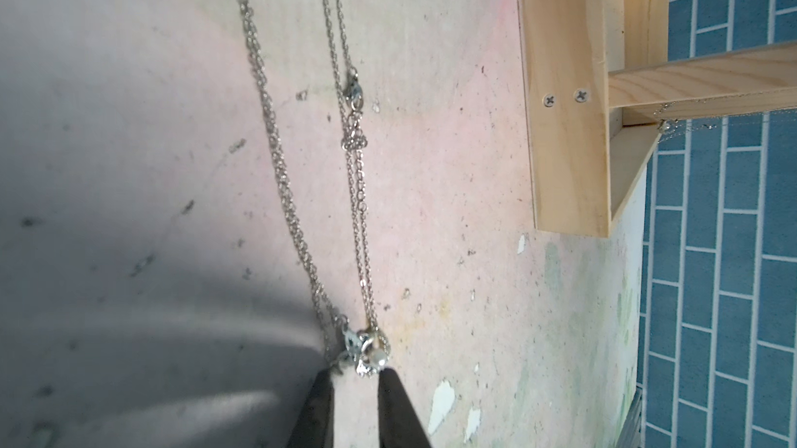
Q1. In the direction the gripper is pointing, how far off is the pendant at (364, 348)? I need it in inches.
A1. roughly 0.5 inches

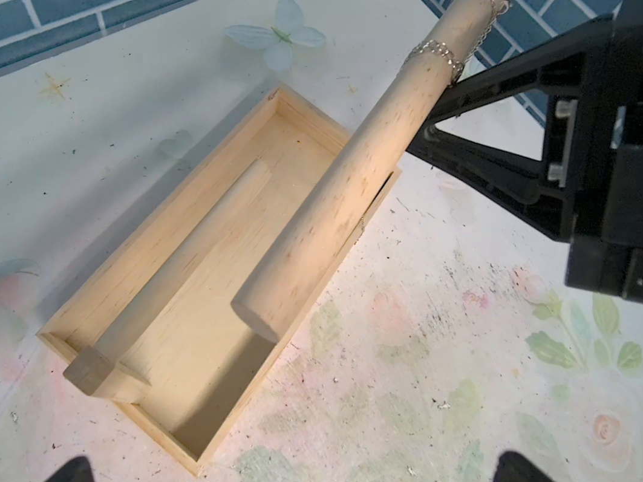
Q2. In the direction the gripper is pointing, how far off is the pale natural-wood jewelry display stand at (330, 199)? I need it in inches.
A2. roughly 2.2 inches

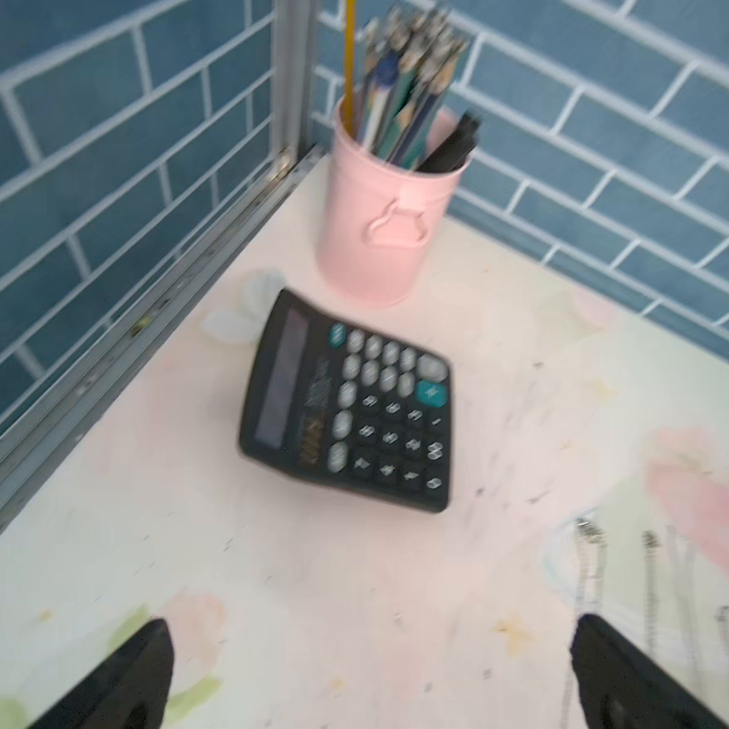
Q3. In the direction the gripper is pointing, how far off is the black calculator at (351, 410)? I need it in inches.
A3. roughly 6.8 inches

